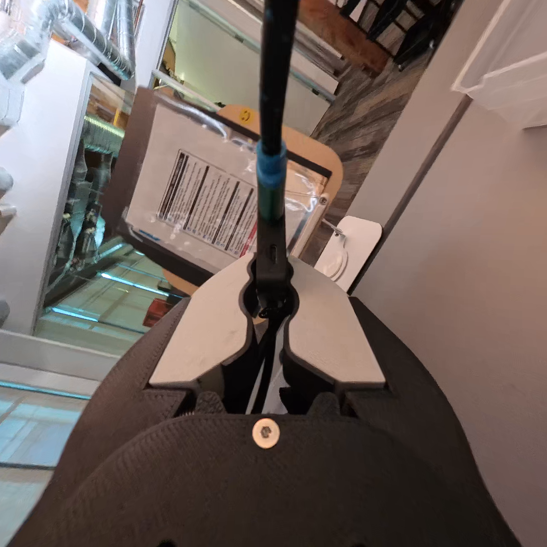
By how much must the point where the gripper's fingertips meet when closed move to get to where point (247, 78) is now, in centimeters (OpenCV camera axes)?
(-39.6, -298.2, 338.1)

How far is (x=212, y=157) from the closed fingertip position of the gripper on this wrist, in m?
0.316

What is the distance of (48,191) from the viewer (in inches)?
86.94

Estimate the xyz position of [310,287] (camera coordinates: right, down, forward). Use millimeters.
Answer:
(16, 6, 100)

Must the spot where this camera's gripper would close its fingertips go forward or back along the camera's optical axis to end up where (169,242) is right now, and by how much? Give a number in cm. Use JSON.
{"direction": "forward", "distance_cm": 27.9}

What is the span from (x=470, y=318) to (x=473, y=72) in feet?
0.852

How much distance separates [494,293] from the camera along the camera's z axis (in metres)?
0.236

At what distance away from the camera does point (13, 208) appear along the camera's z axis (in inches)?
85.23

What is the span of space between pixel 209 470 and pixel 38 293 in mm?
3558

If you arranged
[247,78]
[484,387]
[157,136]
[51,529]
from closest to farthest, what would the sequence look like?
[51,529] → [484,387] → [157,136] → [247,78]

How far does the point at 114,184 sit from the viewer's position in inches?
19.22

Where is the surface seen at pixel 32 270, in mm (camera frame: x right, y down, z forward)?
(-2537, -32, 2420)

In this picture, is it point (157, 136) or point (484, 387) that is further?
point (157, 136)

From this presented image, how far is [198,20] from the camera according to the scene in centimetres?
305.2

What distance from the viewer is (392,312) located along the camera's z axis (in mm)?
338

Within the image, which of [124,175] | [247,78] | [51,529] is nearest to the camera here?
[51,529]

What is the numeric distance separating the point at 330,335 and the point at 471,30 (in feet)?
2.095

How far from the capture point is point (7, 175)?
6.794 ft

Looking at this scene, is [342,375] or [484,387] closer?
[342,375]

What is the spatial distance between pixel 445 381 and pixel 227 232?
0.365m

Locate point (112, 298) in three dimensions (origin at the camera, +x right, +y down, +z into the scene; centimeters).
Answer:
(-316.6, 48.4, 451.0)

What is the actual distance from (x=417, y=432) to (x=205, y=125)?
1.450ft

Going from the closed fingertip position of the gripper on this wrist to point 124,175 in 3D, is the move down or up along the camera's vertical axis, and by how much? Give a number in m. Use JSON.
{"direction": "up", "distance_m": 0.188}

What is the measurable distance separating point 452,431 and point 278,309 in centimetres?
7.2

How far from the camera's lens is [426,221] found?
1.126 feet

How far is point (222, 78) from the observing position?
141.09 inches

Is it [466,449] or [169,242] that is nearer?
[466,449]
